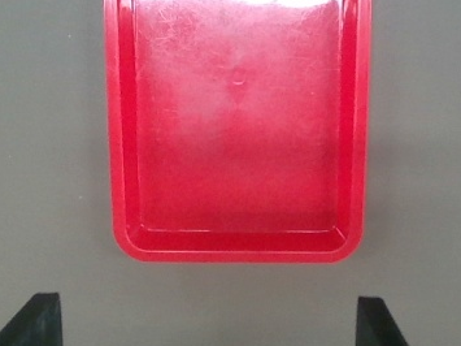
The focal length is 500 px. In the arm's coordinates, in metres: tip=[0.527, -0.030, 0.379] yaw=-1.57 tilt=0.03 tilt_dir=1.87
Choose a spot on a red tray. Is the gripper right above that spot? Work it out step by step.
Red tray: pixel (239, 35)
Spot straight below the gripper: (242, 137)
Offset right in the image ≈ -0.002 m
Offset up in the image ≈ 0.108 m
Image right, in the arm's axes = (cos(yaw), sin(yaw)) = (cos(-1.57), sin(-1.57)) = (0.001, -1.000)
Image up, in the arm's axes = (-sin(yaw), cos(yaw)) = (1.000, 0.001)
Move = offset right · image right + offset up · image up = -0.002 · (0.001, -1.000) + 0.108 · (1.000, 0.001) = (0.108, 0.002) m
Goal = tip + move = (0.527, -0.030) + (0.108, 0.002) = (0.635, -0.028) m
Distance to move = √(0.108² + 0.002²) = 0.108 m
Lined up (within 0.02 m)? 0.108 ≥ 0.02, so no
